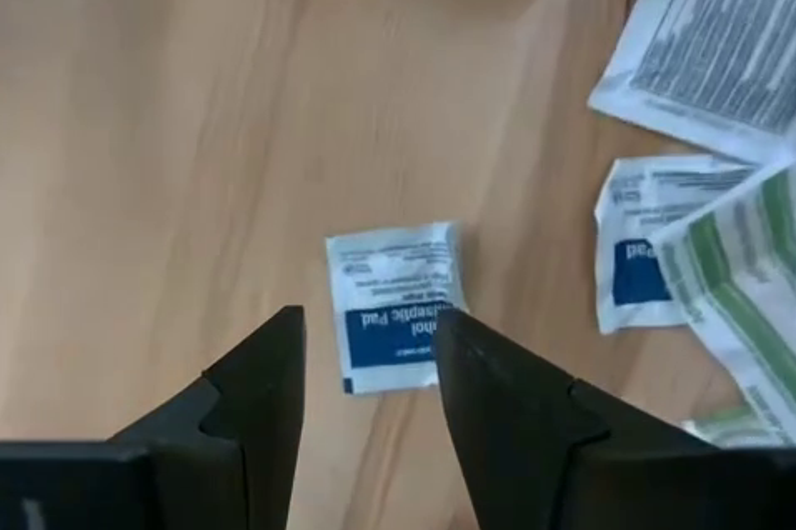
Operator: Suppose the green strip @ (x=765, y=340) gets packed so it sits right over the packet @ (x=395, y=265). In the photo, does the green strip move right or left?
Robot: left
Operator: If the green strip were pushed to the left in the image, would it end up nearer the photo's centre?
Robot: yes
